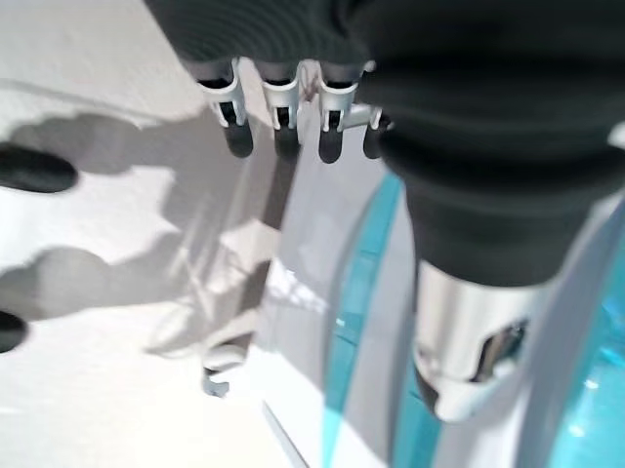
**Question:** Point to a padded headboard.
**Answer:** Not in this picture.

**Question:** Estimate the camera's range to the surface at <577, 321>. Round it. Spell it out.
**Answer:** Twenty centimetres.

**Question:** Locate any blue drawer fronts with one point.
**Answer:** <356, 293>

